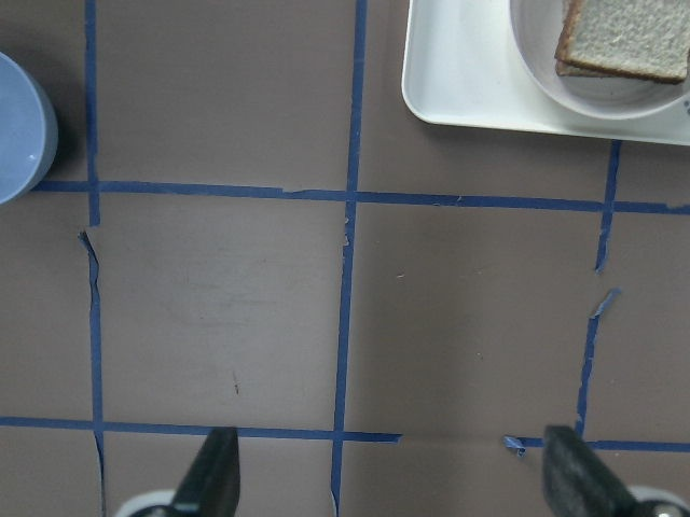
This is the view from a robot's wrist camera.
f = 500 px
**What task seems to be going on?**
A robot or hand-held gripper seems to be working with bread and dishes on a taped surface, though the exact task isn't clear.

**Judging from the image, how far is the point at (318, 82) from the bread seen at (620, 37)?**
roughly 25.6 centimeters

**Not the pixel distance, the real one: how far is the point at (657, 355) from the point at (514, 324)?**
roughly 14.2 centimeters

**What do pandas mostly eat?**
Bamboo.

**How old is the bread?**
I can't tell the bread's age from a photo.

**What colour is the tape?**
The tape is blue.

